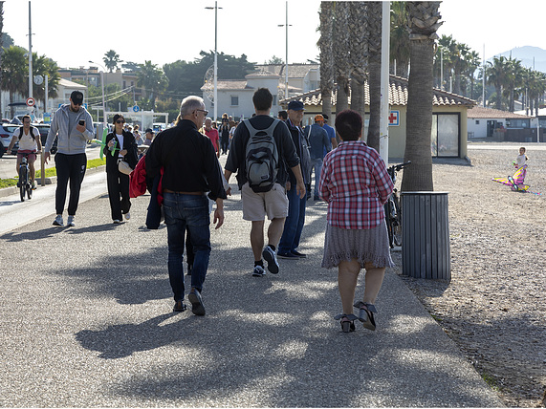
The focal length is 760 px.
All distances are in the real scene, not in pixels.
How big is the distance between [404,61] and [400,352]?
4903cm

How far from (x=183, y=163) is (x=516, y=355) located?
3017 mm

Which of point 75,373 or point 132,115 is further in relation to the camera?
point 132,115

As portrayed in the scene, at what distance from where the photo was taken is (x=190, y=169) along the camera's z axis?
20.8 ft

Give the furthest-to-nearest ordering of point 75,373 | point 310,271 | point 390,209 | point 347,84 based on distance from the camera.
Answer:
point 347,84 → point 390,209 → point 310,271 → point 75,373

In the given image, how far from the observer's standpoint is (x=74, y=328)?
590 centimetres

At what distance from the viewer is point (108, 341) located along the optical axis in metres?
5.52

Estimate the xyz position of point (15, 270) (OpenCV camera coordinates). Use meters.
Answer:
(-2.75, 0.71, 8.17)

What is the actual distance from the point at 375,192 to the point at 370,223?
0.26 m

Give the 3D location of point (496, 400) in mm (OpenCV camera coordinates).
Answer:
(1270, 1116, 4296)

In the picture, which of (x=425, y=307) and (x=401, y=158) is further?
(x=401, y=158)

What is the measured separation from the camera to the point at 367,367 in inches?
192

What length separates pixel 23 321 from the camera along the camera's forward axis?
238 inches

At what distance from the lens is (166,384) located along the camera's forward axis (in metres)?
4.53

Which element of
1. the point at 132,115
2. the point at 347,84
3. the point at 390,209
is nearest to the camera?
the point at 390,209

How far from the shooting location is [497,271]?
30.1ft

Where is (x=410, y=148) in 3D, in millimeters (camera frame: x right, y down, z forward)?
(2054, -834, 11302)

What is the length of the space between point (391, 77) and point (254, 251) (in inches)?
1565

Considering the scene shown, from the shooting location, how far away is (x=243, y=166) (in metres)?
7.88

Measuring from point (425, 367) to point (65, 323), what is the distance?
9.41 feet

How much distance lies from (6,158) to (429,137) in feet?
94.3

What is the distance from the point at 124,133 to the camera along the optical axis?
1230 centimetres

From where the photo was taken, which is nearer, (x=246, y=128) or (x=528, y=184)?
(x=246, y=128)
